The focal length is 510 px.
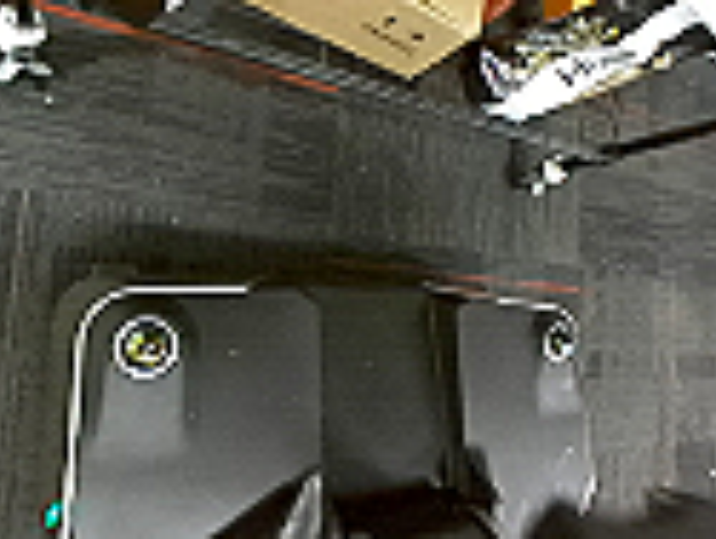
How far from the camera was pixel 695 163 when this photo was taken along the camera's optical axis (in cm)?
141.8

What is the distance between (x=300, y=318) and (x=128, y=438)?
19.5cm

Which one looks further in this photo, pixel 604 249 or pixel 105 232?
pixel 604 249

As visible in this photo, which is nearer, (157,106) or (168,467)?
(168,467)

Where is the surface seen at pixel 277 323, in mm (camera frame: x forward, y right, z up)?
(538, -83, -57)

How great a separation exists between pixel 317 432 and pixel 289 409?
40 mm

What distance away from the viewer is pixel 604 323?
3.937ft

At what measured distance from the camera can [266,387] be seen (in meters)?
0.520

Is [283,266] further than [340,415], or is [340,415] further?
[283,266]

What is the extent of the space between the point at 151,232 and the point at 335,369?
1.118 feet

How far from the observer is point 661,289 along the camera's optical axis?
1.317m

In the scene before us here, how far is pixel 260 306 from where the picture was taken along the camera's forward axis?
1.750ft

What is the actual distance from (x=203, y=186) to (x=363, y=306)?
319 millimetres

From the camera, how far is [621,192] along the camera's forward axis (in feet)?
4.100

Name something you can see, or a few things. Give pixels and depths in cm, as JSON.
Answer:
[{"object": "floor", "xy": [335, 151], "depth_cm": 87.9}, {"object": "cardboard box", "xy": [380, 31], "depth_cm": 60.9}]

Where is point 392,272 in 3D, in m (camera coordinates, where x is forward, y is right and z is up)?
(0.923, 0.062, -0.006)

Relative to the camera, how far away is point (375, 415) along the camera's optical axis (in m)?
0.604

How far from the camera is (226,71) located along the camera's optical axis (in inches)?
31.40
